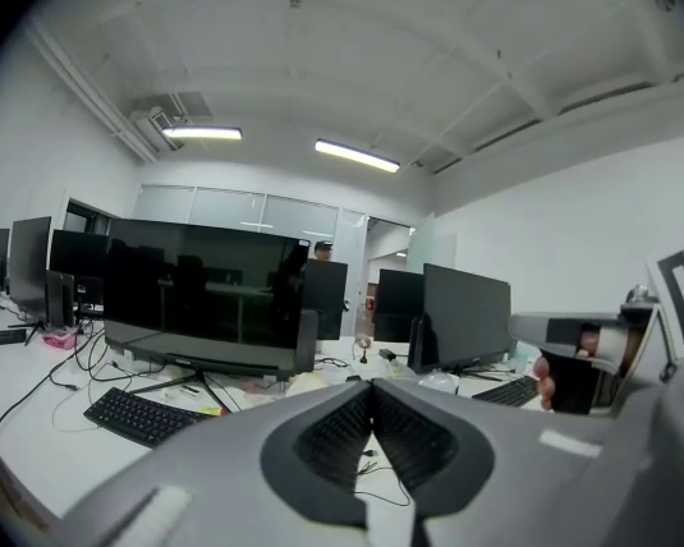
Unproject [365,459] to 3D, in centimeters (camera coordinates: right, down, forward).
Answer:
(3.6, 37.7, 29.0)

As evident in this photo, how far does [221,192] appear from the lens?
2.67 m

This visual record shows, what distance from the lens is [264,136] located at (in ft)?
9.16

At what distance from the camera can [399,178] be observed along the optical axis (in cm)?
330.7

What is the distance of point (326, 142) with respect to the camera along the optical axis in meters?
2.19

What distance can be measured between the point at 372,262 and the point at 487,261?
1.96m

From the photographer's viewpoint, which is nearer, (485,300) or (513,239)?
(485,300)

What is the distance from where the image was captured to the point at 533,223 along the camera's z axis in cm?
143.3

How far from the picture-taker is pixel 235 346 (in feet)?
1.44

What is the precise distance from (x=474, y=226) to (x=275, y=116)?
349.3 cm

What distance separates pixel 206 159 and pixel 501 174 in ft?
14.19

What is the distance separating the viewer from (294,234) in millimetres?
2890

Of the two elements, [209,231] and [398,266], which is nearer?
[209,231]

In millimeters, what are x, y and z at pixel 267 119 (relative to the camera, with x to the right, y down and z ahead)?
(-1280, -2565, 2723)

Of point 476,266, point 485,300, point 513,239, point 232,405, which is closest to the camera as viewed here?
point 232,405

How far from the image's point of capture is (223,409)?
14.91 inches

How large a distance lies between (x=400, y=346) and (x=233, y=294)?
3.218ft

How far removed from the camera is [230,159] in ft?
8.84

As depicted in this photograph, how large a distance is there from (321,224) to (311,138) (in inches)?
60.27

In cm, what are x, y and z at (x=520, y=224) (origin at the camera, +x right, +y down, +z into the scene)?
(194.2, -59.0, 158.9)

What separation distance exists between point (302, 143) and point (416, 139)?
6.079ft

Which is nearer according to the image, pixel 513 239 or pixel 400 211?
pixel 513 239

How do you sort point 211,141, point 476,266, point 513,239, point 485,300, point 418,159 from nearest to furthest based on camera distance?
1. point 485,300
2. point 513,239
3. point 476,266
4. point 211,141
5. point 418,159
